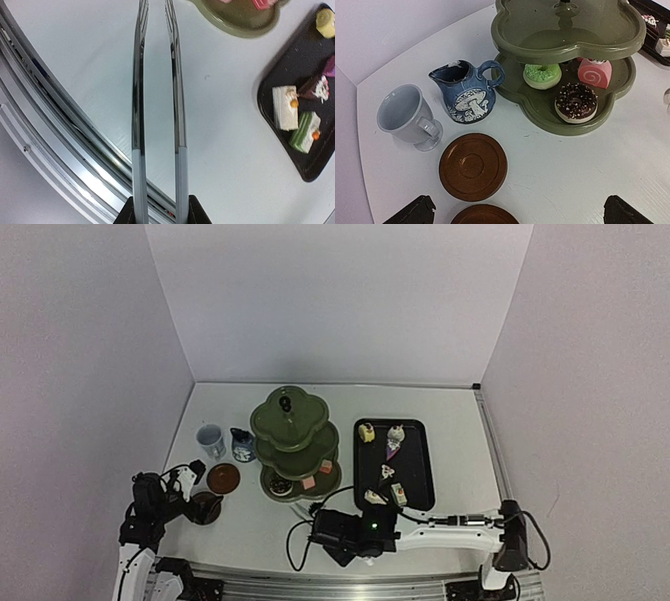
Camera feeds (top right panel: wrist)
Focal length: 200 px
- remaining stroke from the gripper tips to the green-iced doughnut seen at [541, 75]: 26.5 centimetres
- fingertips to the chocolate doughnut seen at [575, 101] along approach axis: 21.3 centimetres
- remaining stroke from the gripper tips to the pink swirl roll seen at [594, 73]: 25.8 centimetres
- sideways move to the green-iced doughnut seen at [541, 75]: right: 3.5 centimetres
